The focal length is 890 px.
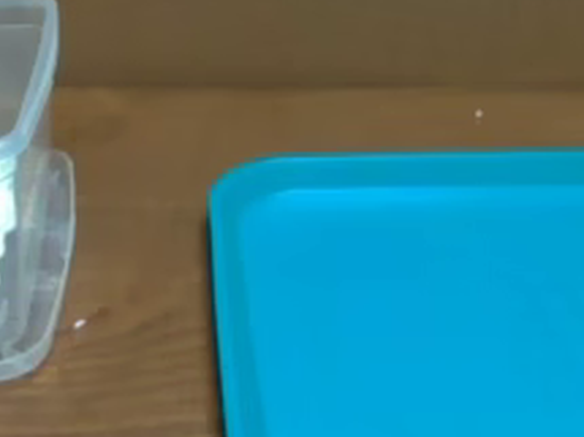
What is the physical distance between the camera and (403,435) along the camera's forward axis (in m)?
0.341

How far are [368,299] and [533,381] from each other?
79 mm

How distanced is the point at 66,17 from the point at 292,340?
30.9 centimetres

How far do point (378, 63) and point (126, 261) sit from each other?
267 millimetres

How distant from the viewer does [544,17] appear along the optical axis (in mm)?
611

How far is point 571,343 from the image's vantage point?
39.6cm

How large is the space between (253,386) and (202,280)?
0.262 ft

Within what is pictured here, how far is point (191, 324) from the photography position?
0.390 m

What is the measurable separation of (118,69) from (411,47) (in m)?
0.200

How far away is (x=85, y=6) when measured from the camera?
57.5 cm

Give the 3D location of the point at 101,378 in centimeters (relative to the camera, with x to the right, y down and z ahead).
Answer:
(-7.9, 6.6, 35.6)

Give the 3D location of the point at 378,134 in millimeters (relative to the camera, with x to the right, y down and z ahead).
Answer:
(51, -52, 559)

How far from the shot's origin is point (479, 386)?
367 millimetres

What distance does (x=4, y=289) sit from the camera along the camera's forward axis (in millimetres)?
341

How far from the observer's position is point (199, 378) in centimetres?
36.1

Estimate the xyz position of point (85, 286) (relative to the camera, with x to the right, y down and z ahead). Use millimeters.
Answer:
(-98, 32, 407)

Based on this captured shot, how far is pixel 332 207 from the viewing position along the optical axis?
0.478 metres

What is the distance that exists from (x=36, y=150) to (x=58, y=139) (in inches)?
7.77
